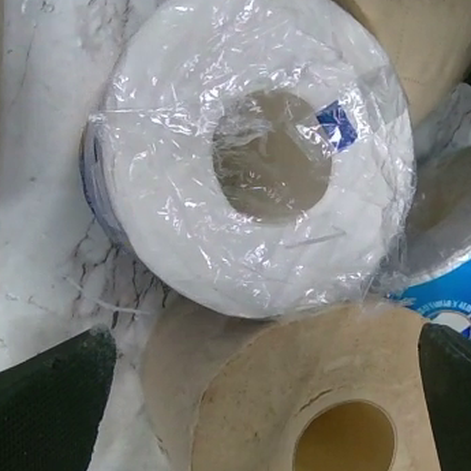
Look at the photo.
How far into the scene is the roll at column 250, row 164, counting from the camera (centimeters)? Around 16.0 cm.
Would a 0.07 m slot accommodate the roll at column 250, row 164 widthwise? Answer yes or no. no
